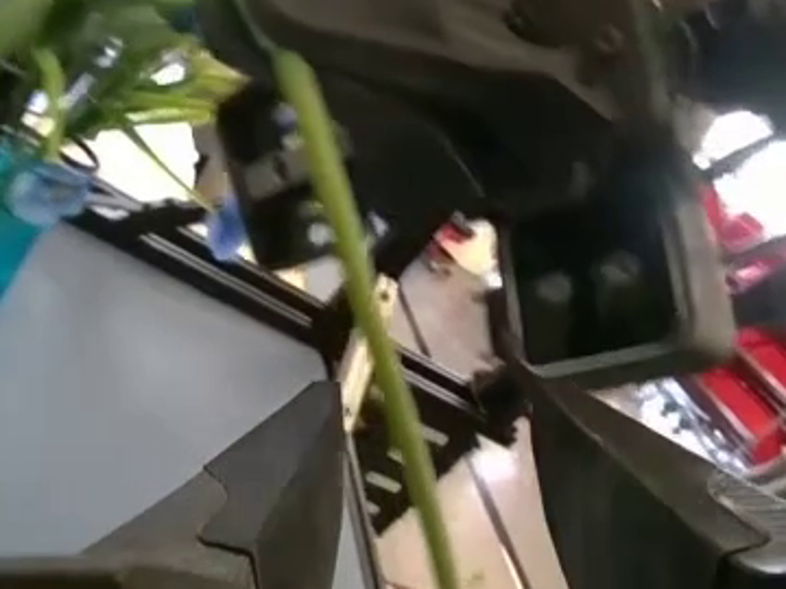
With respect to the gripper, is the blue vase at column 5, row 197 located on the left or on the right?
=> left
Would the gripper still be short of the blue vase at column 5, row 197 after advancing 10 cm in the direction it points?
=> yes
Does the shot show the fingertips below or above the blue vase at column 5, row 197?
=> below
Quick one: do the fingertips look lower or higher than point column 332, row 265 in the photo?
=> lower
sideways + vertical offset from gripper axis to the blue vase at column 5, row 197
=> left by 22.3 cm, down by 3.1 cm
